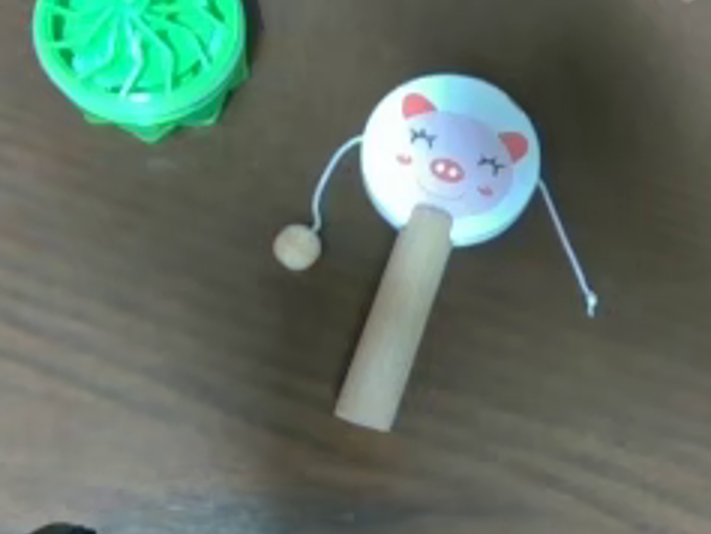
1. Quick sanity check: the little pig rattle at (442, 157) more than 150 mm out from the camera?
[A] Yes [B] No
[A]
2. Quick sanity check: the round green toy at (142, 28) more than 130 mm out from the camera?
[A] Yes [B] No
[A]
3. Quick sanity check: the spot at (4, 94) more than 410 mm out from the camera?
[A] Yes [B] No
[B]
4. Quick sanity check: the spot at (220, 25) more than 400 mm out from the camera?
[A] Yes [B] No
[B]
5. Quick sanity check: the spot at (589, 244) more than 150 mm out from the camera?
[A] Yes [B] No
[A]
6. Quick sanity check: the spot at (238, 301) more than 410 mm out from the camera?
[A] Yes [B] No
[B]
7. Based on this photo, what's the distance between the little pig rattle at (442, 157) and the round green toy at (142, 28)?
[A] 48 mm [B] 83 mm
[B]
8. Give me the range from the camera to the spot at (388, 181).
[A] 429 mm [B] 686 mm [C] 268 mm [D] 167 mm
[C]
